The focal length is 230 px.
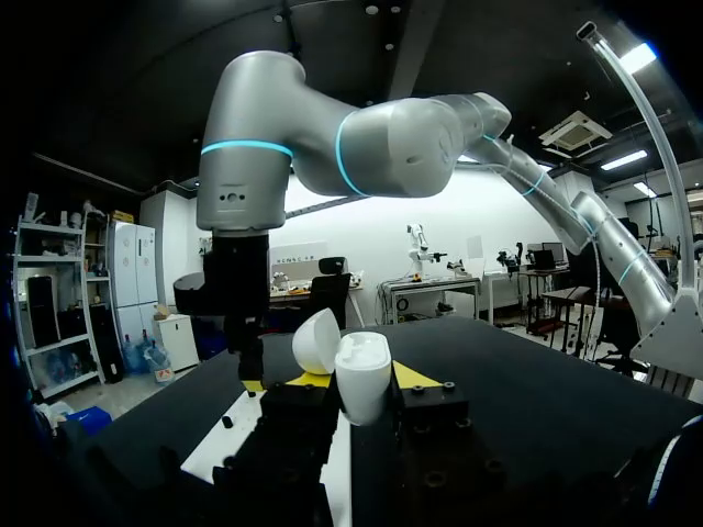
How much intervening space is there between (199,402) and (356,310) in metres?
2.623

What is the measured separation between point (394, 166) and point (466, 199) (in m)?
3.464

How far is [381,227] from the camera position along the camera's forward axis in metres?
3.070

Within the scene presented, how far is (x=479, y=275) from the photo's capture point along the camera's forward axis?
251.3cm

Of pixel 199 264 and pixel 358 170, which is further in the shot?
pixel 199 264

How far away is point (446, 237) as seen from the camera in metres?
3.082

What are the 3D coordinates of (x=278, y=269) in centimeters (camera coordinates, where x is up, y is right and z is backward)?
(9.5, -121.2, -299.5)

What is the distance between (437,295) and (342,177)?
3.074 metres

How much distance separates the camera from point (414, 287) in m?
2.205

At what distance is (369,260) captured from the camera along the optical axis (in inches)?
119.37

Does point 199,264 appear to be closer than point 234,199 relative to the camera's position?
No

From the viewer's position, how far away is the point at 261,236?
0.666ft

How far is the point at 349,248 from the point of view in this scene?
304.0cm

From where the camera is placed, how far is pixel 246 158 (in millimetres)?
153

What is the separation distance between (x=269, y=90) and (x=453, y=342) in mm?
517

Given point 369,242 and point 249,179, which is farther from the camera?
point 369,242

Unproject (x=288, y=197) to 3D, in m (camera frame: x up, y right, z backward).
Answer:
(1.148, -1.144, -3.075)

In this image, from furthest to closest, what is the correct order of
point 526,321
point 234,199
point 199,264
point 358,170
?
point 199,264 > point 526,321 > point 358,170 > point 234,199

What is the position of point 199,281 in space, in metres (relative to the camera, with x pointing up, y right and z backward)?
(-0.005, -0.174, -0.194)

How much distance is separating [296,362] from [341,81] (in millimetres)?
3017

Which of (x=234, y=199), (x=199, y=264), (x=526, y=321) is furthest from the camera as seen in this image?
(x=199, y=264)

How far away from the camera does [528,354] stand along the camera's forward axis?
12.45 inches

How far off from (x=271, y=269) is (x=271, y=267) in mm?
30
